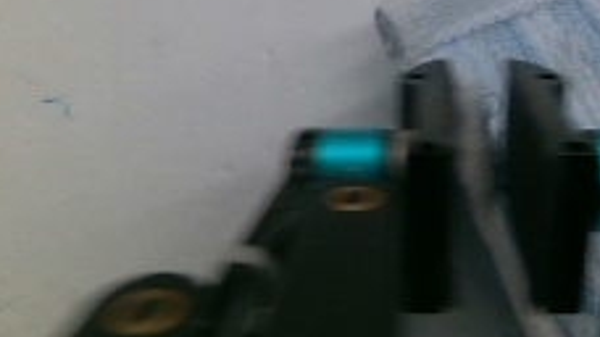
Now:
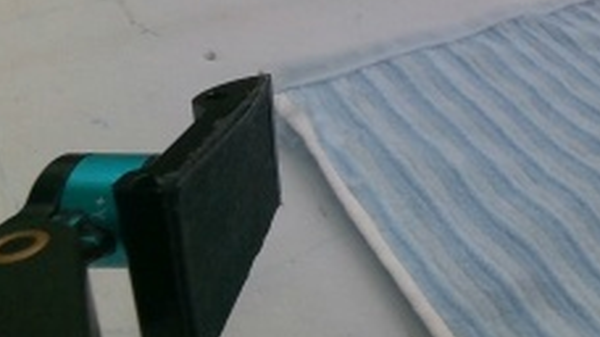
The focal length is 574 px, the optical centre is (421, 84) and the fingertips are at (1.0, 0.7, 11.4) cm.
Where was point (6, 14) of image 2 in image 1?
out of view
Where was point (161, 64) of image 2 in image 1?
out of view
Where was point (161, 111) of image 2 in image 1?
[177, 79]
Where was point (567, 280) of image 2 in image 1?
out of view
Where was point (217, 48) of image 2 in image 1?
out of view
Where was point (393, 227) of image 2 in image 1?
out of view
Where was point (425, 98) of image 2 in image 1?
out of view
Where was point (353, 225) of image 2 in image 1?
out of view
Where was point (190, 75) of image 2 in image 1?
out of view
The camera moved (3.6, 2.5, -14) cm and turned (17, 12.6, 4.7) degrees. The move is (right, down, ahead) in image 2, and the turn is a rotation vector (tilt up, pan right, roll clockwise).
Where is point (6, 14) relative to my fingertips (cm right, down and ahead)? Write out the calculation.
Same point in image 1: out of view, so can't triangulate
Estimated depth ≈ 26.3 cm
Right of the camera ≈ -19.3 cm
Down from the camera ≈ -3.2 cm
From the fingertips = (right, down, depth) - fingertips = (-19.3, -3.2, 26.3) - (1.0, 0.7, 11.4) = (-20.3, -3.9, 14.9) cm
Between the fingers? no
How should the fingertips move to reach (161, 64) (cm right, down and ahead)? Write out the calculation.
Same point in image 1: out of view, so can't triangulate
Estimated depth ≈ 25.8 cm
Right of the camera = (x - centre x) * depth / focal length = (161 - 421) * 25.8 / 574 = -11.7 cm
Down from the camera = (y - centre y) * depth / focal length = (64 - 84) * 25.8 / 574 = -0.9 cm
From the fingertips = (right, down, depth) - fingertips = (-11.7, -0.9, 25.8) - (1.0, 0.7, 11.4) = (-12.7, -1.6, 14.4) cm
Between the fingers? no
